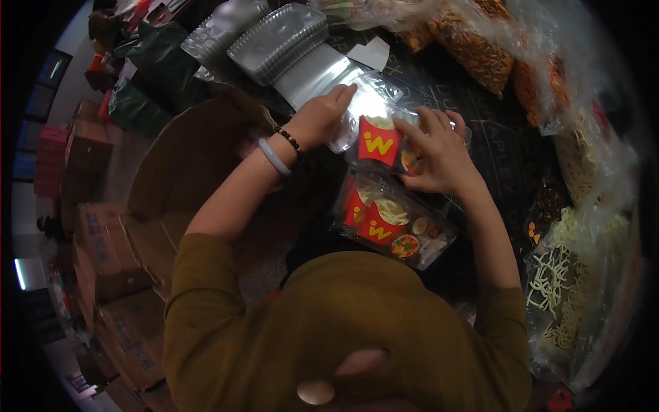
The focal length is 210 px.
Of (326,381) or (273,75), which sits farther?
(273,75)

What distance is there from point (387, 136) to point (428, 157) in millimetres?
73

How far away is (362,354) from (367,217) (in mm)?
253

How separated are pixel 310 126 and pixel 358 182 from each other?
0.165 meters

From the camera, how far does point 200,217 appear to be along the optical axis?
259 mm

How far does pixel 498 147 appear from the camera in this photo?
340mm

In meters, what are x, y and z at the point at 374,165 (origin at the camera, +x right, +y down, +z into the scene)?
(0.076, -0.082, 0.382)

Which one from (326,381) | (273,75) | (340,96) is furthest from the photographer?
(273,75)

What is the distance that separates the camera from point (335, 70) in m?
0.373

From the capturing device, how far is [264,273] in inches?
41.14

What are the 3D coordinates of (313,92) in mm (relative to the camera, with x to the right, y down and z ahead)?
(-41, -235, 377)

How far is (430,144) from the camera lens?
0.864ft

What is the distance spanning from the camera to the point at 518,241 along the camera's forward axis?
0.332m

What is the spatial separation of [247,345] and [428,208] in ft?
1.170

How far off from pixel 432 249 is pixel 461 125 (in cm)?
25.2

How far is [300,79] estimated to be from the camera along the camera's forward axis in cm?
38.4

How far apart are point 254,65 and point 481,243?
502 millimetres

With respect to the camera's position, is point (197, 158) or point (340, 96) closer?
point (340, 96)

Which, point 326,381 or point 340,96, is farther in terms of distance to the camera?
point 340,96

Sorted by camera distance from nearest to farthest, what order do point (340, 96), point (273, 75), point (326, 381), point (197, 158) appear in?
point (326, 381) < point (340, 96) < point (273, 75) < point (197, 158)

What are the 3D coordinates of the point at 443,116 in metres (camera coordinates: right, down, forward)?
(0.166, -0.140, 0.265)

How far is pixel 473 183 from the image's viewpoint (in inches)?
9.85

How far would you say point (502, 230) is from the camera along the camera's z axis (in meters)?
0.244
